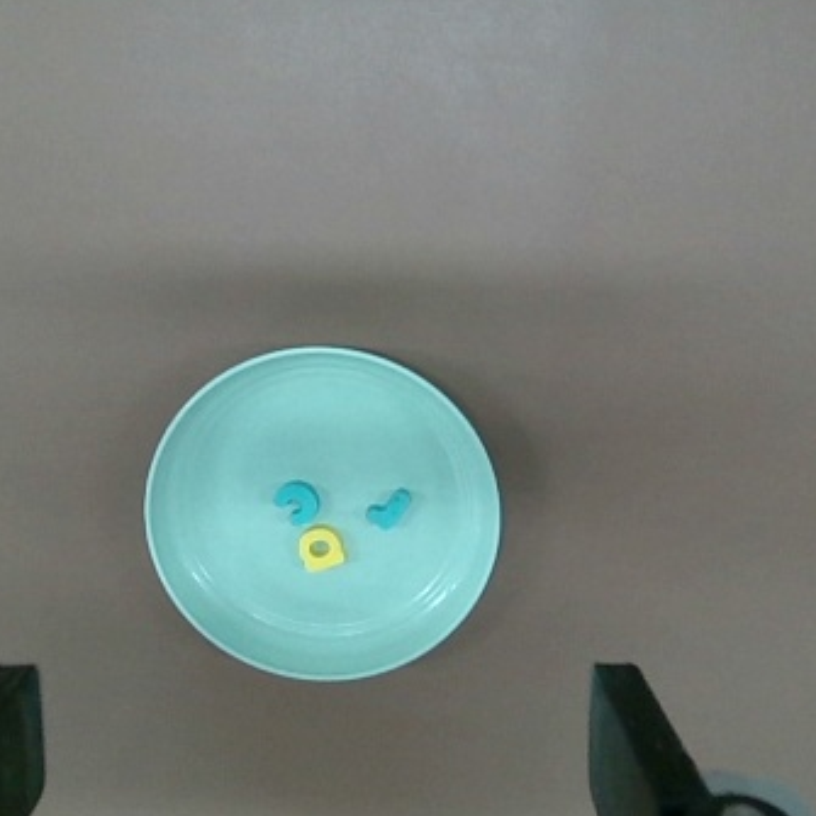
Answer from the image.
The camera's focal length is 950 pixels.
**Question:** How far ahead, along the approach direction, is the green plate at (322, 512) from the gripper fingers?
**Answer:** 372 millimetres

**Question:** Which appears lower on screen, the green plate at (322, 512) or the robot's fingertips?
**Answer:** the robot's fingertips

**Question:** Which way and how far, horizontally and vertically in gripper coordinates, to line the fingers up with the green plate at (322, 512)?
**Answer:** left 22 millimetres / down 75 millimetres

